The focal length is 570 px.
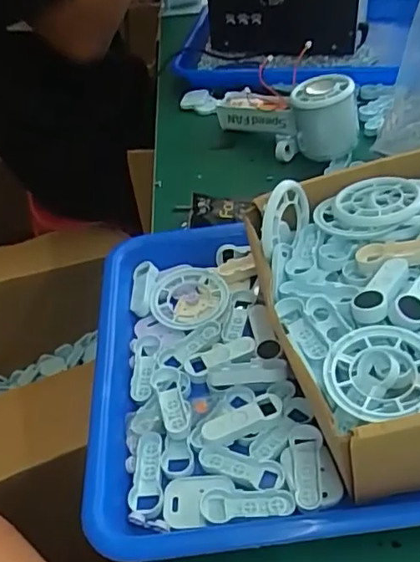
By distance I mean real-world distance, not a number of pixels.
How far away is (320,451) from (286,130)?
0.34 m

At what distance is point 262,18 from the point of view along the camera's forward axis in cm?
70.7

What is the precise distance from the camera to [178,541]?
0.28m

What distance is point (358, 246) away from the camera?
358 millimetres

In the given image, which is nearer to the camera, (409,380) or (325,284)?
(409,380)

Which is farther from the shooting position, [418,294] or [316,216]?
[316,216]

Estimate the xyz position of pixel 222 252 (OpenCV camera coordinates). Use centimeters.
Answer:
(1.0, -2.1, 44.6)

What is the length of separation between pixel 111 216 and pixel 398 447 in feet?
2.57

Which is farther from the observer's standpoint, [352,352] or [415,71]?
[415,71]

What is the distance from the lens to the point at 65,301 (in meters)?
0.80

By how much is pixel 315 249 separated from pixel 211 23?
0.48m

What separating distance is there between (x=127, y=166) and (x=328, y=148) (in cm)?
34.5

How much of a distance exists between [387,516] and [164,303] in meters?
0.22

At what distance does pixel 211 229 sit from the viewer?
45.5 cm

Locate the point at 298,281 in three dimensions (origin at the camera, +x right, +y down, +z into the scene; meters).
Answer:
(0.055, 0.001, 0.353)

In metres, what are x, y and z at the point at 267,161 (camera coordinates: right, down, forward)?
(0.058, -0.119, 0.583)

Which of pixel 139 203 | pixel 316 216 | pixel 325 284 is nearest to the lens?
pixel 325 284

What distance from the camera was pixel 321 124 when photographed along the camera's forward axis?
52.5cm

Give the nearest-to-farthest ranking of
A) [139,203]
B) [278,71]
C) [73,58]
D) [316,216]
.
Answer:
[316,216]
[278,71]
[73,58]
[139,203]

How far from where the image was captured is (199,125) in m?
0.67

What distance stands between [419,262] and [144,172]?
0.54 m

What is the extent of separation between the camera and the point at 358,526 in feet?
0.89

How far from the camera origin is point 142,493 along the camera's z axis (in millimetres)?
323
